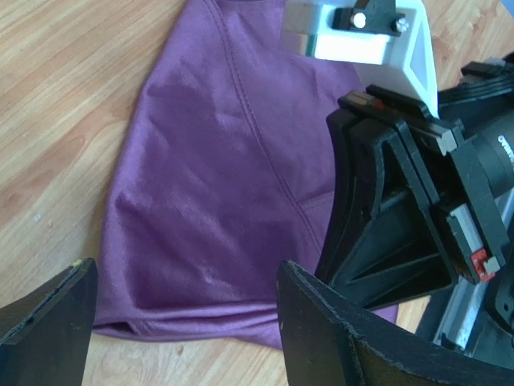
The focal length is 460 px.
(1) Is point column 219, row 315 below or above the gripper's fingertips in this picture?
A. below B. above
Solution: A
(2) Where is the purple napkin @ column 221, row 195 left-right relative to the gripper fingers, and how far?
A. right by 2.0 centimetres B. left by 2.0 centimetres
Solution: A
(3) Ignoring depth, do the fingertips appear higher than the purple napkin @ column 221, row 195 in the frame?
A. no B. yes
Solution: A
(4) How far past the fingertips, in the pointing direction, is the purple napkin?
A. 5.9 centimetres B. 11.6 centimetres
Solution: B
